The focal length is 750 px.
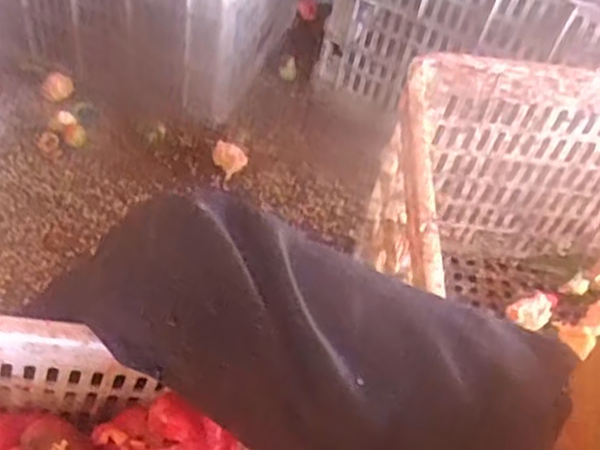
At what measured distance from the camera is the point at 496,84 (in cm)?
79.5

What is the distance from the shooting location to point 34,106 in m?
1.08

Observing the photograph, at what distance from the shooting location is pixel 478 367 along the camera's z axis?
46.5 cm

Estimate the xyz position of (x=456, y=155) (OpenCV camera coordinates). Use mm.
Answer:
(171, -75, 884)

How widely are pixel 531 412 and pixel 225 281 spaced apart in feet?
0.64

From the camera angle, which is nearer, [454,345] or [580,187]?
[454,345]

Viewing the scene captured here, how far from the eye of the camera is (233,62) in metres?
1.03

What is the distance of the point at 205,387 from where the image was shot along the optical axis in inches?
18.78

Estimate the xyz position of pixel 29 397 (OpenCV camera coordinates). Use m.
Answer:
(-0.206, 0.131, 0.544)

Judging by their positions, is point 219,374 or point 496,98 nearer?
point 219,374

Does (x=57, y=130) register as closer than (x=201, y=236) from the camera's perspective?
No

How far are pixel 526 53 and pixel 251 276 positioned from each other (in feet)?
2.16

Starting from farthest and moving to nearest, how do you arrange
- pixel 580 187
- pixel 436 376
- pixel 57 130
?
pixel 57 130, pixel 580 187, pixel 436 376

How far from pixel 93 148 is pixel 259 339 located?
686 mm

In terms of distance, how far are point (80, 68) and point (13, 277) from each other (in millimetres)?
355

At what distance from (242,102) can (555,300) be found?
0.49 metres

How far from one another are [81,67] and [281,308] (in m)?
0.76

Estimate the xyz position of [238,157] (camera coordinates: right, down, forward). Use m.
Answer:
(-0.087, -0.091, 1.047)

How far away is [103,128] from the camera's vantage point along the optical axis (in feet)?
3.56

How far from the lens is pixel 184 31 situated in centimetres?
97.5

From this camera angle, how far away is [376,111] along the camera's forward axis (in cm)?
110.3

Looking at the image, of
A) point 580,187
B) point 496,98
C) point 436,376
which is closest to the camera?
point 436,376

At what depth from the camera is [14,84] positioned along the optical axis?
43.34 inches
